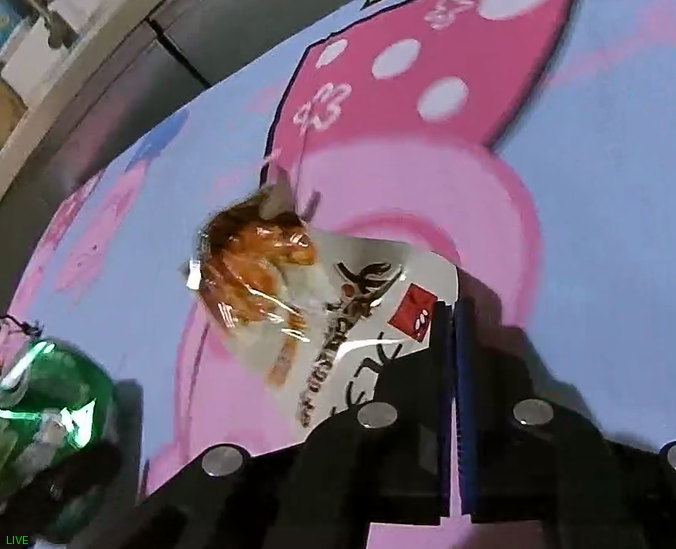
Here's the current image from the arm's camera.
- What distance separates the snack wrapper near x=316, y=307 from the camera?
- Somewhere near 16.9 centimetres.
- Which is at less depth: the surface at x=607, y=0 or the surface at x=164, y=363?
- That's the surface at x=607, y=0.
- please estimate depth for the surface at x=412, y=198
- The surface at x=412, y=198 sits about 18.2 centimetres away.
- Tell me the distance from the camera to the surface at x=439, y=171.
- The surface at x=439, y=171 sits about 17.8 centimetres away.
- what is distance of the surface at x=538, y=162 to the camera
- It's about 14.9 centimetres away.
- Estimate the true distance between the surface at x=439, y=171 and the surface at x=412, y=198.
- About 1.4 centimetres apart.
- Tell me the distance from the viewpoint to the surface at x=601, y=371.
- The surface at x=601, y=371 sits about 10.9 centimetres away.
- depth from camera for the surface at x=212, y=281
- 19.0 centimetres, roughly.
